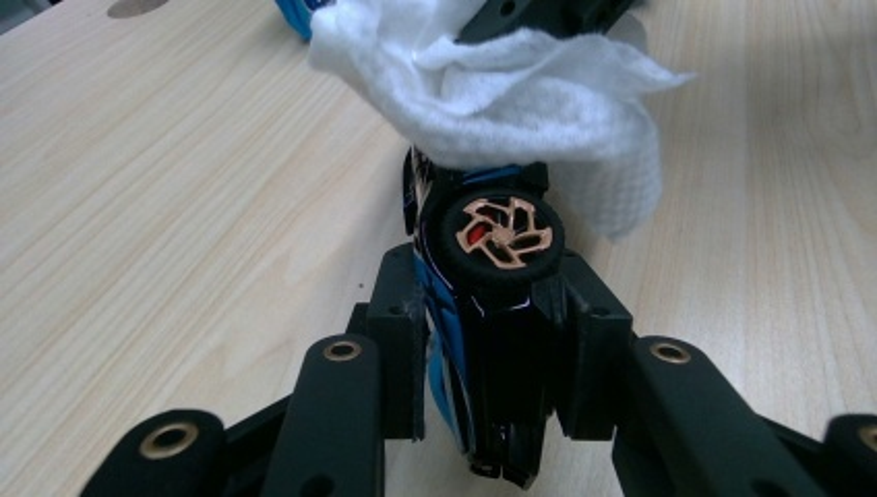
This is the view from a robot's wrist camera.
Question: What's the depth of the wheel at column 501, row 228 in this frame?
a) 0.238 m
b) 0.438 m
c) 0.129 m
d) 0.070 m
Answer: d) 0.070 m

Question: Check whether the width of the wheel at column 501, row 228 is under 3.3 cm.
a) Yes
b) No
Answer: a) Yes

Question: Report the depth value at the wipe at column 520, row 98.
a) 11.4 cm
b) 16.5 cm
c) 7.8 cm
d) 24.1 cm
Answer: c) 7.8 cm

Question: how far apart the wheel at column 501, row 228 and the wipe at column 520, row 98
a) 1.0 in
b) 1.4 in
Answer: a) 1.0 in

